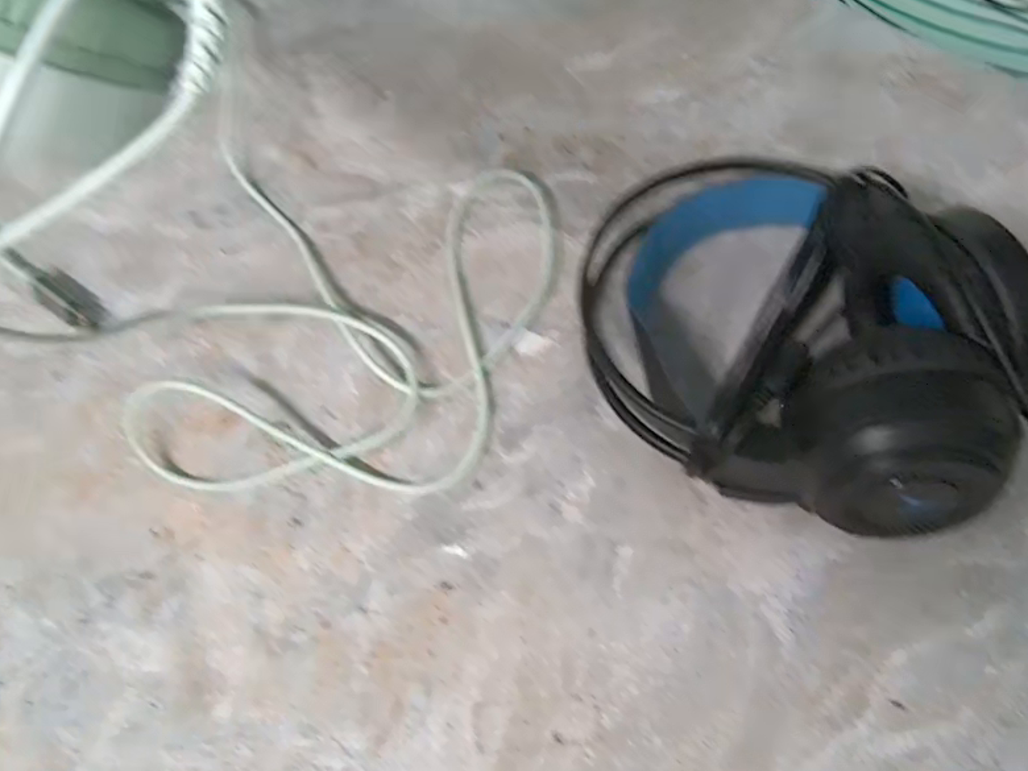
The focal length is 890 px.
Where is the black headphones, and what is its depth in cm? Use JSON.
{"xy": [873, 431], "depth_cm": 36.5}
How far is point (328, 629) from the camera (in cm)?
41.8
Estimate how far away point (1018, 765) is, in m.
0.39
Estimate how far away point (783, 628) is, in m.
0.41
